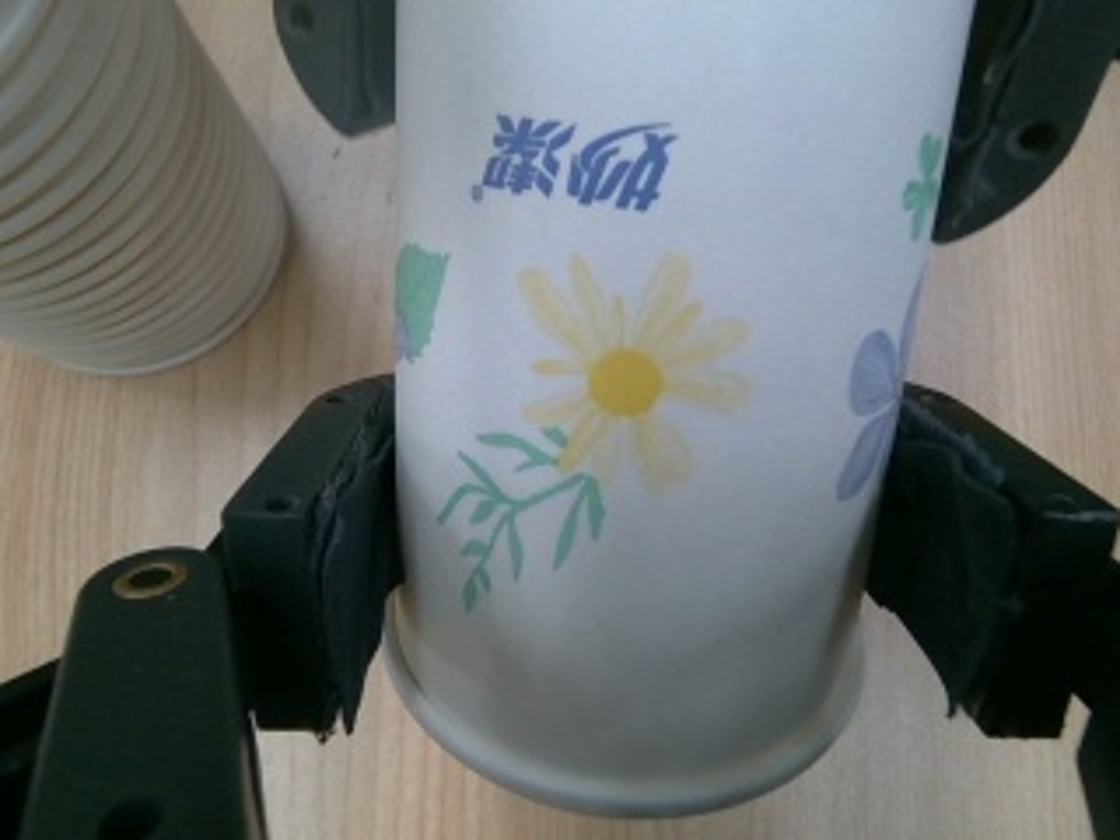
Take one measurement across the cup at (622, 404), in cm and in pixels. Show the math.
True size: about 4.6 cm
Endpoints: (401, 400), (895, 409)
Size in the image = sqrt((895 - 401)^2 + (409 - 400)^2) = 494 px
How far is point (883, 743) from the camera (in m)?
0.171
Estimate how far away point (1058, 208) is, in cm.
19.6
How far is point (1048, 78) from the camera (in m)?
0.069
